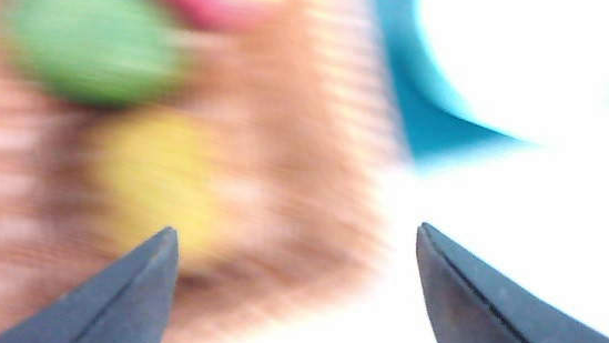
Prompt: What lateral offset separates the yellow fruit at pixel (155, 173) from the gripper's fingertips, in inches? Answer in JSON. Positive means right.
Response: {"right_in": -2.4}

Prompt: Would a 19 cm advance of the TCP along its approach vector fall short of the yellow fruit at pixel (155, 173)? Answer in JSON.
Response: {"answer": false}

